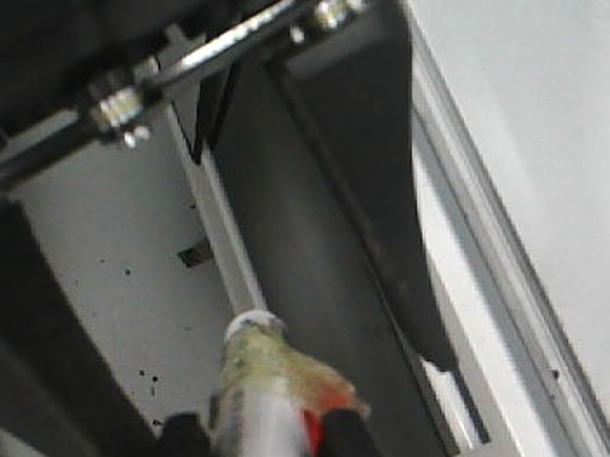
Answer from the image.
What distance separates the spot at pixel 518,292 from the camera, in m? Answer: 0.285 metres
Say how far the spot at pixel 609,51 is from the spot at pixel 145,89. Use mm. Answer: 136 millimetres
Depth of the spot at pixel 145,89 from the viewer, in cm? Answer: 13.4 centimetres
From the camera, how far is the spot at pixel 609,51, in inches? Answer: 8.7 inches
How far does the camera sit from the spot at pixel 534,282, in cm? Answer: 28.0 centimetres
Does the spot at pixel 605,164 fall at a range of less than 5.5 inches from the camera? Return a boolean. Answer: false
